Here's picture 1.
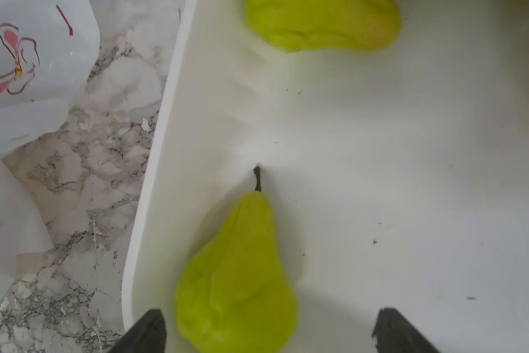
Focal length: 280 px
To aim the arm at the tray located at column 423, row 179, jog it 9 centimetres right and 1 centimetre up.
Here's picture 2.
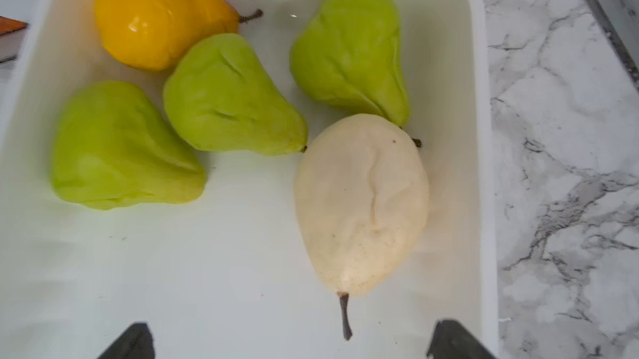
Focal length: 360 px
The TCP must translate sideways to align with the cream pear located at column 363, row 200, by 4 centimetres right.
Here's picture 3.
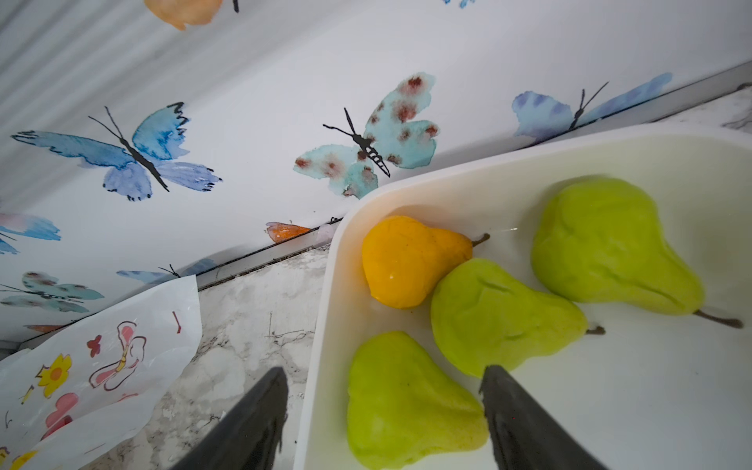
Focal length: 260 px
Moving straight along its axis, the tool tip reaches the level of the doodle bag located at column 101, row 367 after 13 centimetres.
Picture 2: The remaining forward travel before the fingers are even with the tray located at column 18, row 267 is 8 centimetres.
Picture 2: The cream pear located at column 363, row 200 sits 17 centimetres from the camera.
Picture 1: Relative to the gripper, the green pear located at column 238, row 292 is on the left.
